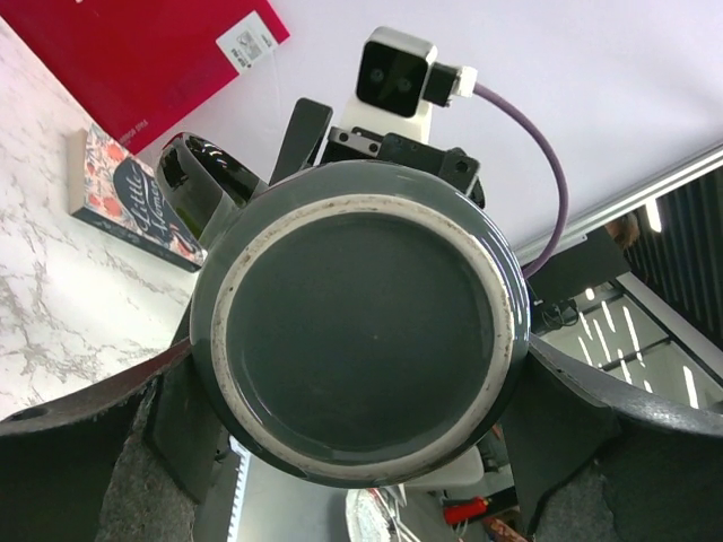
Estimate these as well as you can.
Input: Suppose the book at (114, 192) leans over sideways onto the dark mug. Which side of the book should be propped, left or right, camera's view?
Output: right
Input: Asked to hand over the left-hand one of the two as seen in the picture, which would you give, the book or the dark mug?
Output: the book
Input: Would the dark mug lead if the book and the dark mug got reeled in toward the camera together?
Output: yes
